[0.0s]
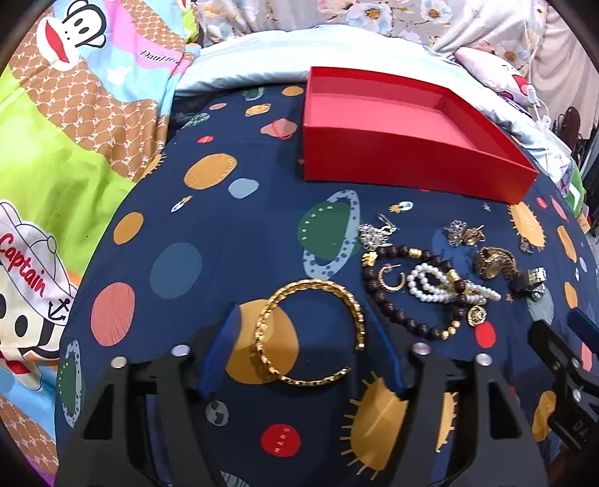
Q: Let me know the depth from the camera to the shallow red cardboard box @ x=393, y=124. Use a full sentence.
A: The shallow red cardboard box @ x=393, y=124 has a depth from the camera of 24.9 centimeters.
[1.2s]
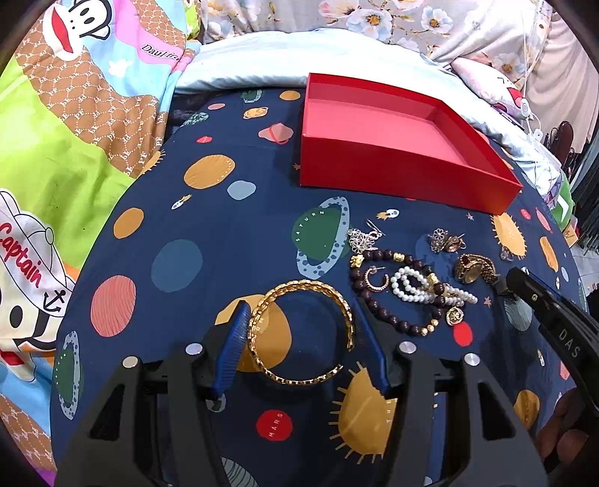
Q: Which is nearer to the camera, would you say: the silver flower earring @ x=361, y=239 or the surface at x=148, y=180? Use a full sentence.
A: Between the silver flower earring @ x=361, y=239 and the surface at x=148, y=180, the one closer to the camera is the silver flower earring @ x=361, y=239.
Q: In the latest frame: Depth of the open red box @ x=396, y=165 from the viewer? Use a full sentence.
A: The picture puts the open red box @ x=396, y=165 at a depth of 16.4 centimeters.
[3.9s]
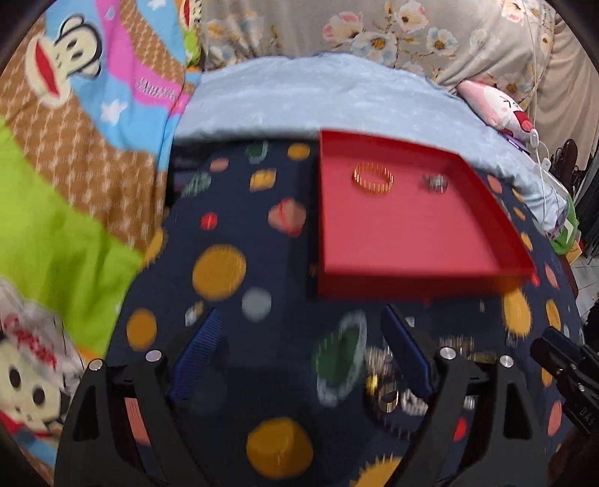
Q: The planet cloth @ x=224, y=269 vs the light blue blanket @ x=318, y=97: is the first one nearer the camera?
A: yep
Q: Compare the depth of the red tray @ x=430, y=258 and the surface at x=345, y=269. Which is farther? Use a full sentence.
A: Between the red tray @ x=430, y=258 and the surface at x=345, y=269, the one lying at greater depth is the red tray @ x=430, y=258.
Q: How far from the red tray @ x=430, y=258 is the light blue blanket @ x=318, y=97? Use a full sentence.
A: The distance from the light blue blanket @ x=318, y=97 to the red tray @ x=430, y=258 is 42.3 centimeters.
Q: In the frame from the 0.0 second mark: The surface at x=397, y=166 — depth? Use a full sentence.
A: Along the camera's viewing axis, the surface at x=397, y=166 is 15.8 centimeters out.
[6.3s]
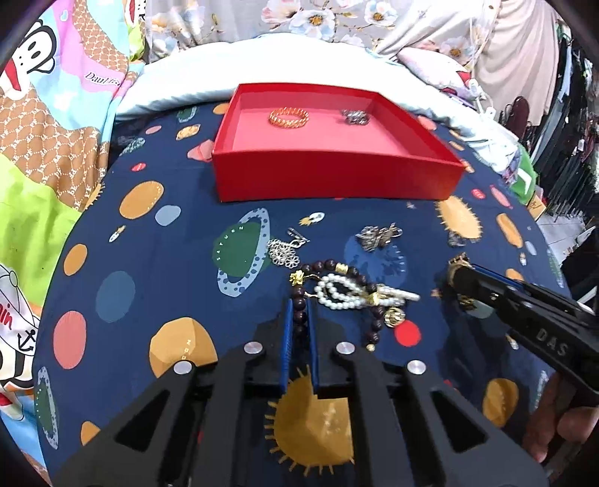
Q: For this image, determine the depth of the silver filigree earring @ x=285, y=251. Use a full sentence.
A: The camera is separated from the silver filigree earring @ x=285, y=251 by 16.6 centimeters.
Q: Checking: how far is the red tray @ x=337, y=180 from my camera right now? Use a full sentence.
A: The red tray @ x=337, y=180 has a depth from the camera of 18.5 centimeters.
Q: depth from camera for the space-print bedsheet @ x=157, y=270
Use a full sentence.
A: The range from the camera to the space-print bedsheet @ x=157, y=270 is 14.6 centimeters.
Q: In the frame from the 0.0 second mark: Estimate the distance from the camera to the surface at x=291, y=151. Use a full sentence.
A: The surface at x=291, y=151 sits 20.9 centimeters from the camera.
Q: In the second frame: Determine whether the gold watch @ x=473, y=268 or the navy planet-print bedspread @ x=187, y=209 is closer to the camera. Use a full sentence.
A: Weighing the gold watch @ x=473, y=268 against the navy planet-print bedspread @ x=187, y=209 for camera distance, the nearer is the gold watch.
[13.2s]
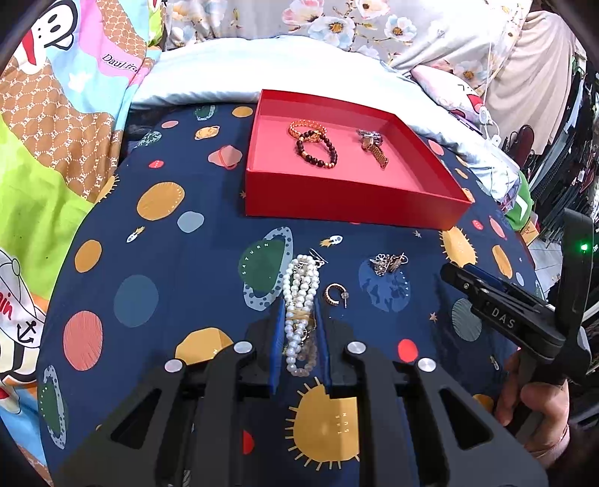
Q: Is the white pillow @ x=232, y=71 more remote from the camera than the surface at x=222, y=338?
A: yep
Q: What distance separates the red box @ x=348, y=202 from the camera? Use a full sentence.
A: The z-distance from the camera to the red box @ x=348, y=202 is 19.5 centimeters.
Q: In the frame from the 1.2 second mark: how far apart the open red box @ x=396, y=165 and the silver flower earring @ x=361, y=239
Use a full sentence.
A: Between the open red box @ x=396, y=165 and the silver flower earring @ x=361, y=239, the distance is 6.8 centimeters.
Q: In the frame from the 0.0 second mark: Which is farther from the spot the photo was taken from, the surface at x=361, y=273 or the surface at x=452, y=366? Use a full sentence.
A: Between the surface at x=452, y=366 and the surface at x=361, y=273, the one that lies farther from the camera is the surface at x=361, y=273.
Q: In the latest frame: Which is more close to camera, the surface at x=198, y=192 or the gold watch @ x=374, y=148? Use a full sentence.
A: Of the surface at x=198, y=192 and the gold watch @ x=374, y=148, the shallower in depth is the surface at x=198, y=192.
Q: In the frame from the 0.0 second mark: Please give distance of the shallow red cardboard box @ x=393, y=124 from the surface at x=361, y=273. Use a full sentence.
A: The shallow red cardboard box @ x=393, y=124 and the surface at x=361, y=273 sit about 22.2 centimeters from each other.
